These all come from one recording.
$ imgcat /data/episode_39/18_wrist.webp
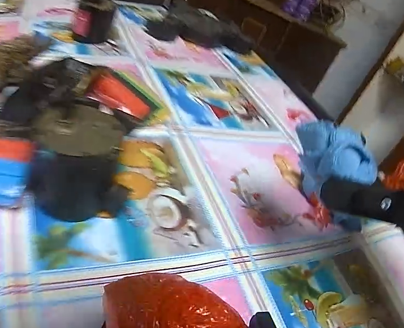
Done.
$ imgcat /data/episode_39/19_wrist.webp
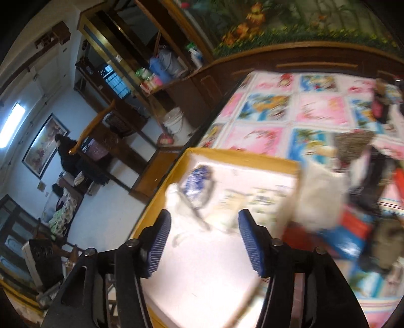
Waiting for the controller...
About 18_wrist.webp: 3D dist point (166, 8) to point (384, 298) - 63.7 cm
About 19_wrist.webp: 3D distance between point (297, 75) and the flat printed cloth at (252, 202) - 47.9 cm
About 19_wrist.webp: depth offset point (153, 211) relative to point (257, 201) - 7.9 cm
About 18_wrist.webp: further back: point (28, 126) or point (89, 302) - point (28, 126)
